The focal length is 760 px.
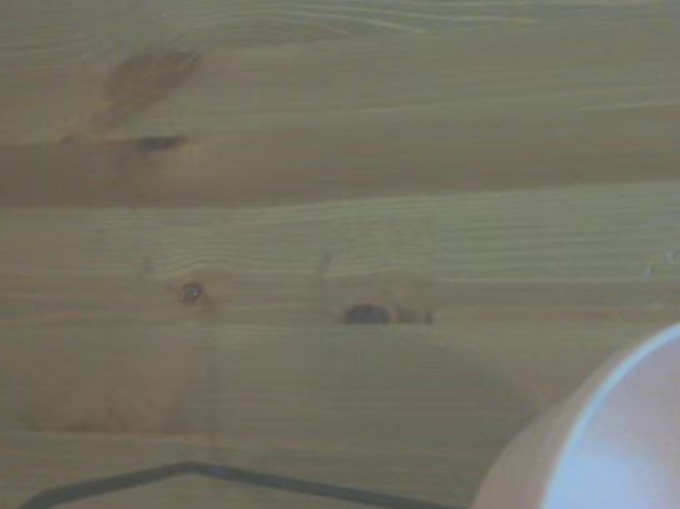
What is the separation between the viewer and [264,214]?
346mm

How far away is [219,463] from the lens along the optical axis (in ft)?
1.020

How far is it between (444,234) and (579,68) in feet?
0.311

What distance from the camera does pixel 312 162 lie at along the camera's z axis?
0.351 meters

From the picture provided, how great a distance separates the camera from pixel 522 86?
34.2 cm

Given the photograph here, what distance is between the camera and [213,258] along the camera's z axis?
1.127 feet

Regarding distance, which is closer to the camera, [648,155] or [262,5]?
[648,155]

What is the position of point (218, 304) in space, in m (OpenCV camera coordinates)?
(-0.054, 0.022, 0.336)

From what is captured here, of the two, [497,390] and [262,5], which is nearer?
[497,390]

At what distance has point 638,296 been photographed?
0.994 feet

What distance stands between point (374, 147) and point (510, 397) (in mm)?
126

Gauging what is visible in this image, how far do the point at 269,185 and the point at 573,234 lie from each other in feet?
0.442

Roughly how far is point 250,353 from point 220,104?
126 millimetres

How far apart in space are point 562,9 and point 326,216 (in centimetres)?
14.2

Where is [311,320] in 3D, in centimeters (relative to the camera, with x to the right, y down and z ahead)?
(-1.2, 2.8, 32.5)

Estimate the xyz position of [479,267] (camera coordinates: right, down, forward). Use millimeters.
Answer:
(58, 5, 319)

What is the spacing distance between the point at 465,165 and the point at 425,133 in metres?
0.024

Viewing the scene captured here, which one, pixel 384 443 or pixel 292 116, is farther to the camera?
pixel 292 116

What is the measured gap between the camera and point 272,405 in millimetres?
315

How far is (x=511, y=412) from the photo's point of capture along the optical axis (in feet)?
0.972

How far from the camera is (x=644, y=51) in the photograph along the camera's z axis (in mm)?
335
